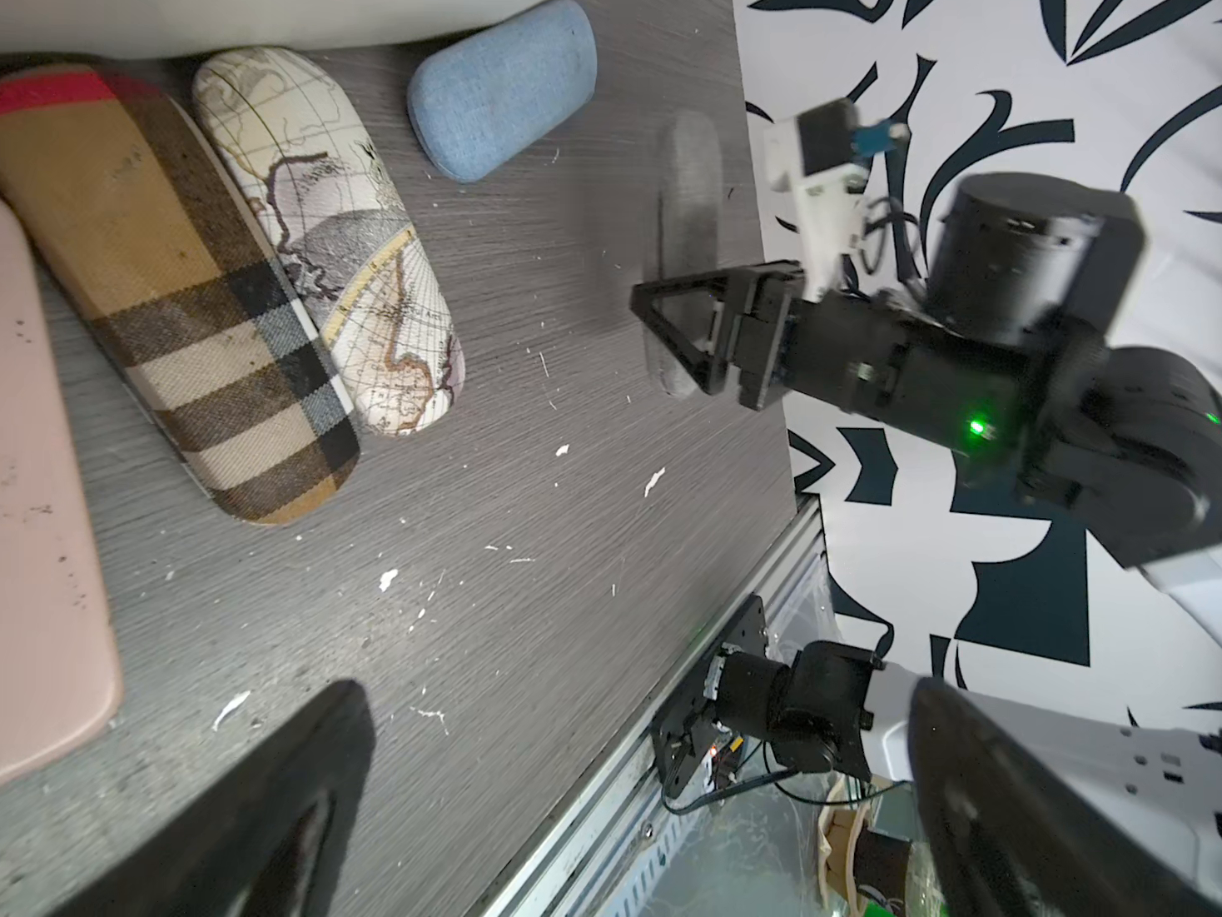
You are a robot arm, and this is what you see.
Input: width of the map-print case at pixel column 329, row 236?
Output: 57mm
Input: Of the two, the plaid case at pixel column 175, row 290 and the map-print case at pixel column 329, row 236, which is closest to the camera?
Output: The plaid case
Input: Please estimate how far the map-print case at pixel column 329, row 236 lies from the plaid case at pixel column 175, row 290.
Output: 58mm
